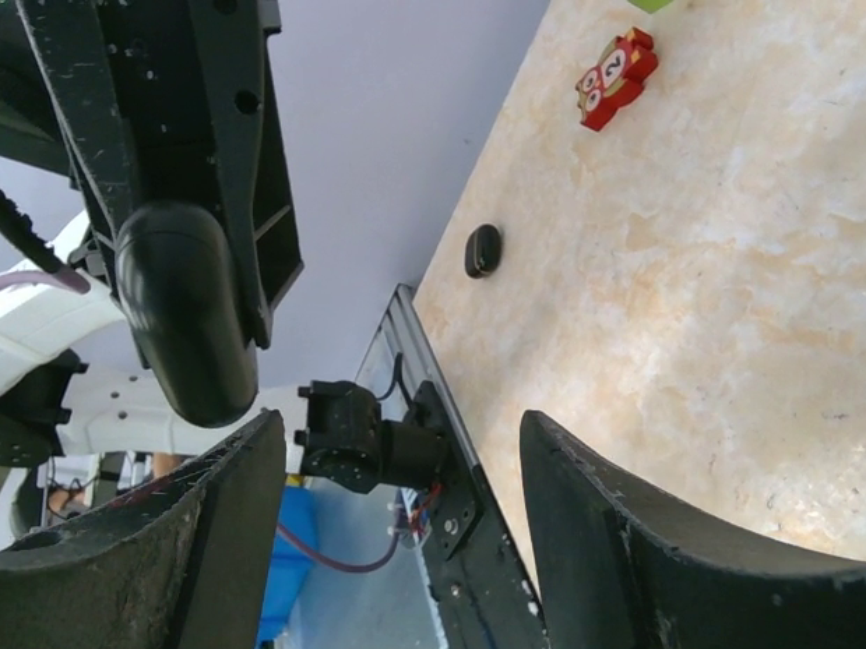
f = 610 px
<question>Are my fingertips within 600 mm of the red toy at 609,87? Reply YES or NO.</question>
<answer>YES.</answer>
